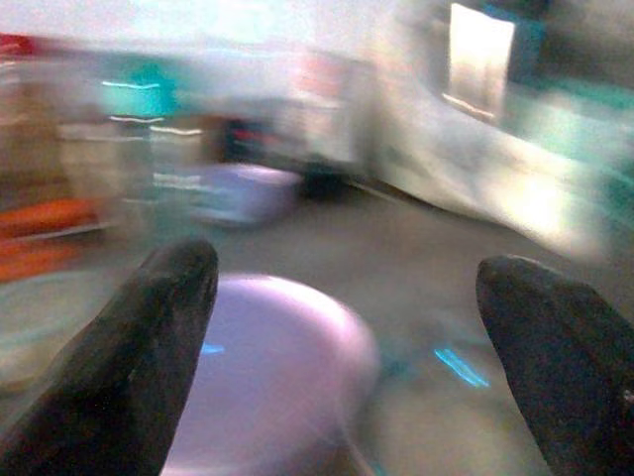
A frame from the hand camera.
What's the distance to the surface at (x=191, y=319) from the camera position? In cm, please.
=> 8.0 centimeters
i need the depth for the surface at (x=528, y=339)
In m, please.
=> 0.080 meters
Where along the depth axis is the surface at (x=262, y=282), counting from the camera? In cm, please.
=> 28.1 centimeters
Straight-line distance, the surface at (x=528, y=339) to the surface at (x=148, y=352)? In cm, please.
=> 7.0 centimeters
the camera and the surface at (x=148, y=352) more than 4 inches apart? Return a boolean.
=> false
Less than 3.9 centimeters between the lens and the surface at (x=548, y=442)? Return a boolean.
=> false
